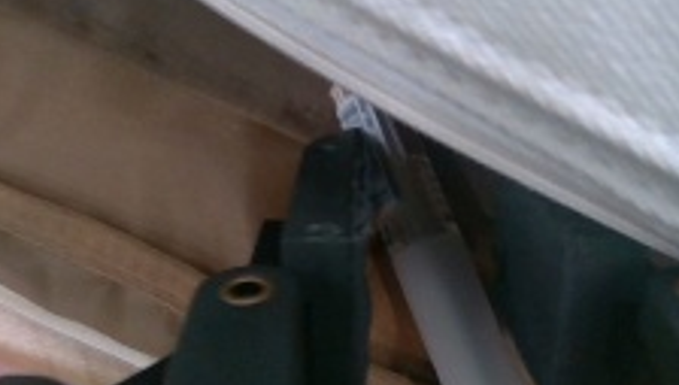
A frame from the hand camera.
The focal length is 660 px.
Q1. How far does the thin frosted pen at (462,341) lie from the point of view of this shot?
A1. Looking through the camera, the thin frosted pen at (462,341) is about 9.2 cm away.

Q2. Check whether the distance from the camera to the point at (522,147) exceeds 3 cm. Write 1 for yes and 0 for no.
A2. 1

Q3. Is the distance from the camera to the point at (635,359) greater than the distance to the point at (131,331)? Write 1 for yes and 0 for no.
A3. 0

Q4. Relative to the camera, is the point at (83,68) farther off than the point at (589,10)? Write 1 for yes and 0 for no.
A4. 1

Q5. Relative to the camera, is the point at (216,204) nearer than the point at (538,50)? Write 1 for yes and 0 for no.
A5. 0

